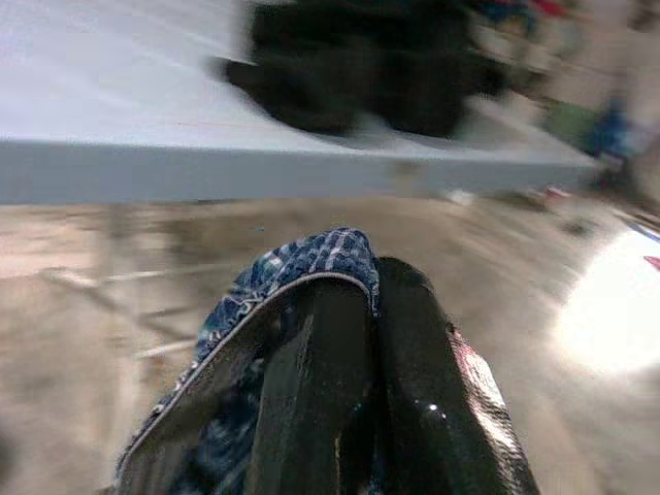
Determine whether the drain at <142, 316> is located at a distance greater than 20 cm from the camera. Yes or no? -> I can't answer that: there isn't a drain in the photo.
How far into the scene is point <269, 325>, counting from the camera? -> 8.7 cm.
Point to any cloth, then give the depth in cm. -> <299, 264>, 8.3 cm
whats closer to the camera point <231, 111> or point <264, 404> -> Point <264, 404>.
